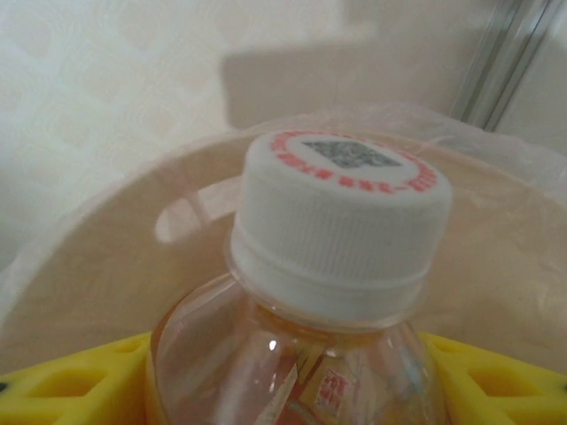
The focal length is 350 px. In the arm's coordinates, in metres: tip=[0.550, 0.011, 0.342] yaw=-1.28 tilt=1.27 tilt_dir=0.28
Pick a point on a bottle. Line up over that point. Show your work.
Bottle: at (299, 338)
Going straight down, the gripper lands at: (285, 349)
Gap right in the image ≈ 0.002 m
Gap up in the image ≈ -0.010 m (measured in the arm's xy plane; from this camera angle, the point appears above the landing spot)
Image right, in the arm's axes = (cos(yaw), sin(yaw)) = (cos(-1.28), sin(-1.28)) = (0.287, -0.958)
Image up, in the arm's axes = (-sin(yaw), cos(yaw)) = (0.958, 0.287)
Move = gap right × image right + gap up × image up = 0.002 × (0.287, -0.958) + (-0.010) × (0.958, 0.287) = (-0.009, -0.005) m
Target = tip + move = (0.550, 0.011) + (-0.009, -0.005) = (0.541, 0.006) m
Length of the move = √((-0.009)² + (-0.005)²) = 0.010 m
Lined up already (within 0.02 m)? 0.010 < 0.02, so yes
